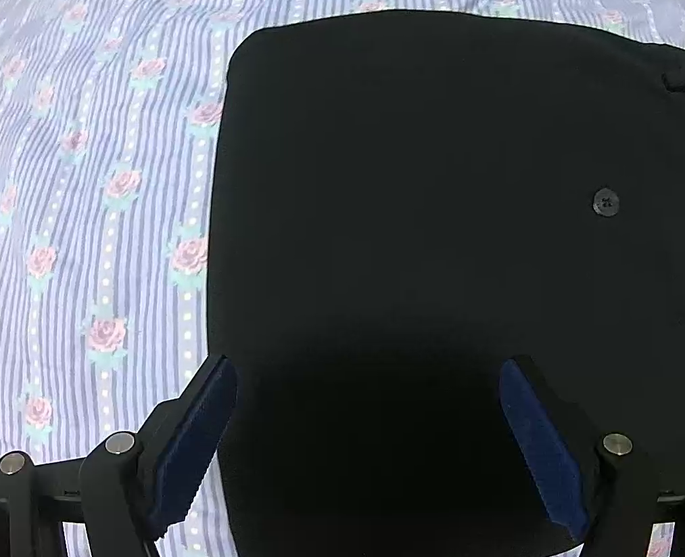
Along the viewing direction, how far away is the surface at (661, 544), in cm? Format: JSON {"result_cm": 14.2}
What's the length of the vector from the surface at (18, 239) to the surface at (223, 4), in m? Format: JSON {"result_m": 0.214}
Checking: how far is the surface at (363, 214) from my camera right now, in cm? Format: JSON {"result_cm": 19.0}
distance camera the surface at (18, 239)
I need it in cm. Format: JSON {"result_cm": 20.2}
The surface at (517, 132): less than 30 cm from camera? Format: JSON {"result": true}
